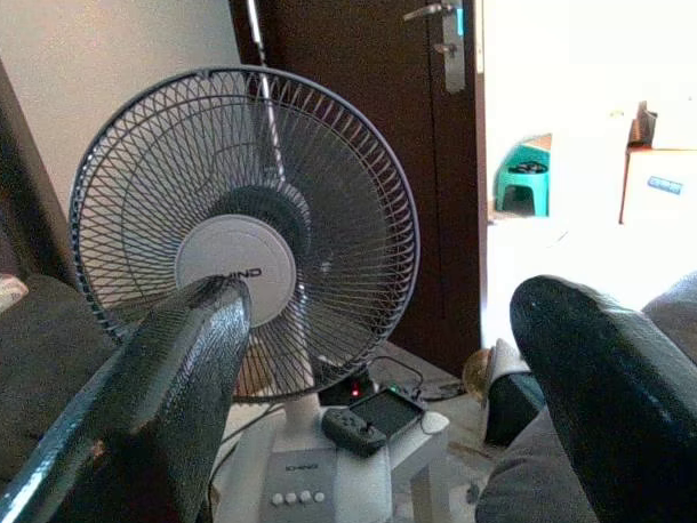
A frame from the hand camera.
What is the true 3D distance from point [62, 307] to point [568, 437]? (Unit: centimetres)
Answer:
98.1 cm
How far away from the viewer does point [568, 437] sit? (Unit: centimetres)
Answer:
8.1 cm
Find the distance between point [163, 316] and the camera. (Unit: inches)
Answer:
3.0 in
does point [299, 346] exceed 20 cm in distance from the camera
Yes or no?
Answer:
yes
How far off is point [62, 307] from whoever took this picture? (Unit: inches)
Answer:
34.2 in
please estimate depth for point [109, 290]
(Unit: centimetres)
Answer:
48.4 cm
